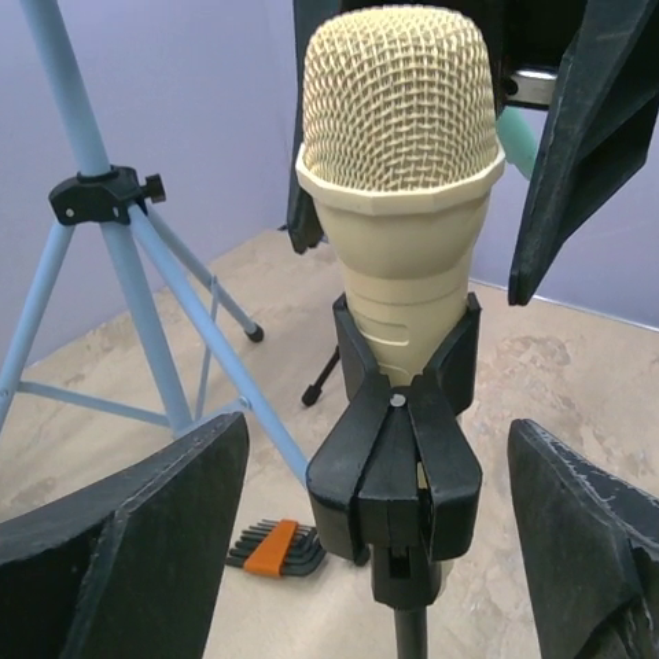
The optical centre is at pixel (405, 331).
(1) Find the displacement vector from the gripper fingertips to the tan microphone, in cm, with components along the camera axes, x right, y down, z forward.
Solution: (0.6, -6.1, -2.3)
